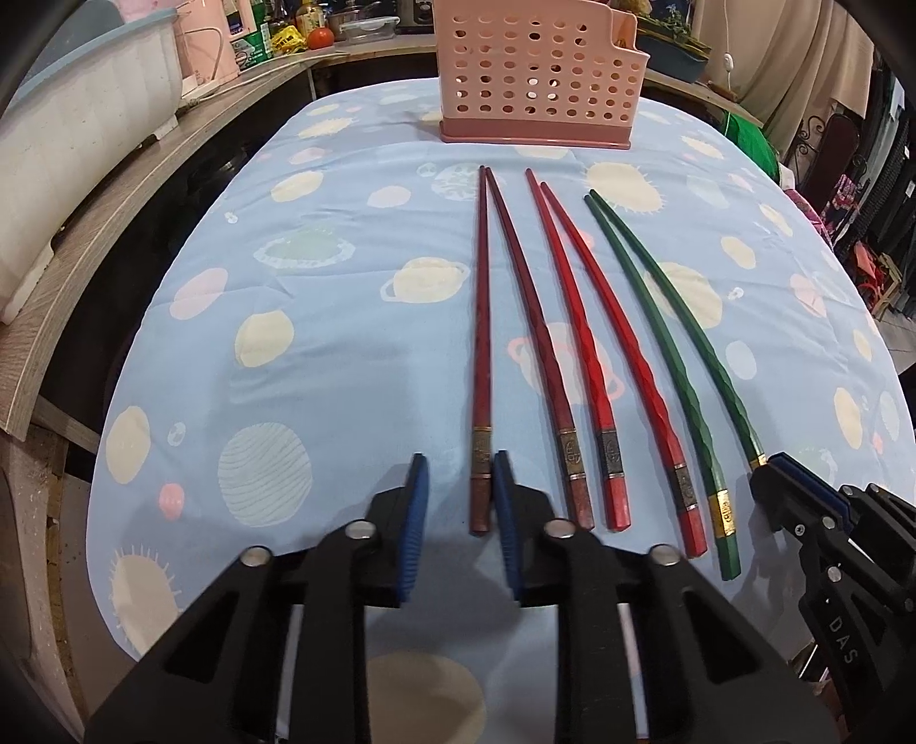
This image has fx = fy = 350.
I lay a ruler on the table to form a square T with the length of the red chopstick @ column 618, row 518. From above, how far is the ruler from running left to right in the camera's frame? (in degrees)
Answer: 3 degrees
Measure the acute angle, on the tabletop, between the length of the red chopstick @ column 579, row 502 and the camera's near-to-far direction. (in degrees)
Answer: 6 degrees
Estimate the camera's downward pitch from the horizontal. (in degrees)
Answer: 61 degrees
